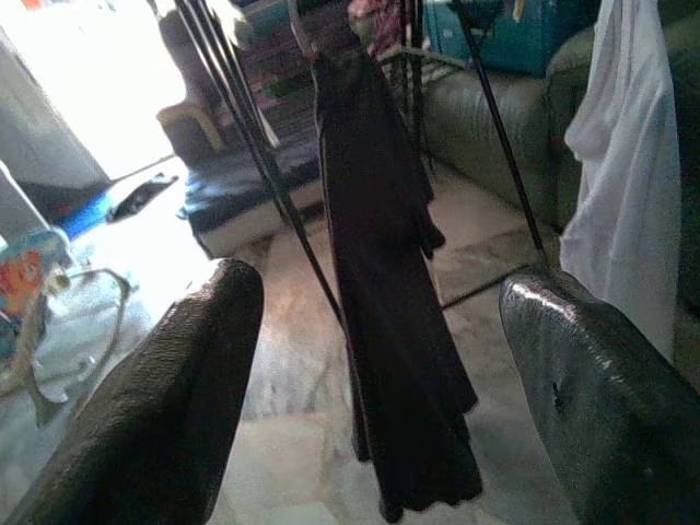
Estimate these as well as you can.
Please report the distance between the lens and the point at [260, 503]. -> Around 845 millimeters.
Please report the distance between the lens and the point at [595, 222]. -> Around 558 millimeters.
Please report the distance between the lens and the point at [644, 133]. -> Around 467 millimeters.
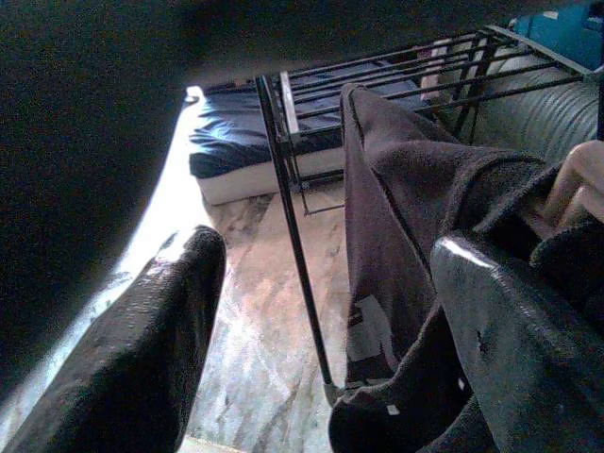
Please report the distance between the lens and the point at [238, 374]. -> Around 790 millimeters.
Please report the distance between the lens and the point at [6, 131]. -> Around 52 millimeters.
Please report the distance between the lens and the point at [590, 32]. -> Around 697 millimeters.
